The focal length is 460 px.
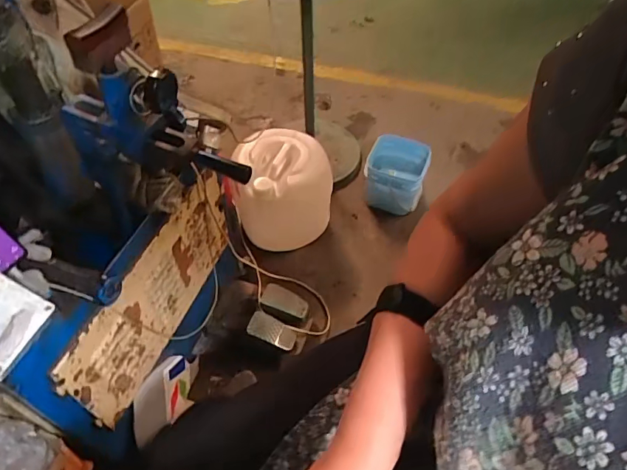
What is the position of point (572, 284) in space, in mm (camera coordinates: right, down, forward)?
(128, 24, 226)

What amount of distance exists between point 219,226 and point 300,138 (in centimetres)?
46.8

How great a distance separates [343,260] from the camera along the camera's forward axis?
169.0 centimetres

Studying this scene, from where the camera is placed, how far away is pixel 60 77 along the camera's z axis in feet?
2.621

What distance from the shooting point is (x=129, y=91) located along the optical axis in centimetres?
59.0

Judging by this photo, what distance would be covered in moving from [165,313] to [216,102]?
1.642 meters

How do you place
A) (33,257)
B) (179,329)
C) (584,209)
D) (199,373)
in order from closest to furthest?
(584,209) < (33,257) < (179,329) < (199,373)

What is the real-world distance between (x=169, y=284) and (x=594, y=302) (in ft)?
3.103

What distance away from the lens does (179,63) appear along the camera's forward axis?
6.908 feet

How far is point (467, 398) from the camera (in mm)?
266

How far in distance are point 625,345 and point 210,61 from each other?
2.357m

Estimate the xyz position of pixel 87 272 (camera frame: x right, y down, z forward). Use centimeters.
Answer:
(-40.8, 6.8, 82.5)

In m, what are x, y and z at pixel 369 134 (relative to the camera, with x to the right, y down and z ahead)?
(0.240, -0.430, 1.959)

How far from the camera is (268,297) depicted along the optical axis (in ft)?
4.484

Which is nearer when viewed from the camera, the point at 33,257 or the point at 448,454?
the point at 448,454

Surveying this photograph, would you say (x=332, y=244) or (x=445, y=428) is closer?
(x=445, y=428)

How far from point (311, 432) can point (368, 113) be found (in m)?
1.857

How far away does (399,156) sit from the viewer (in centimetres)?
168.2

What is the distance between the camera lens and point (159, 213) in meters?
0.909

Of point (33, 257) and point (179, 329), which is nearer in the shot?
point (33, 257)

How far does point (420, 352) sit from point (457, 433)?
3.34 inches

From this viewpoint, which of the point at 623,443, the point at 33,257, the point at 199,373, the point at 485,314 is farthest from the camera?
the point at 199,373

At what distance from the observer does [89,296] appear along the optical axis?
2.610 feet
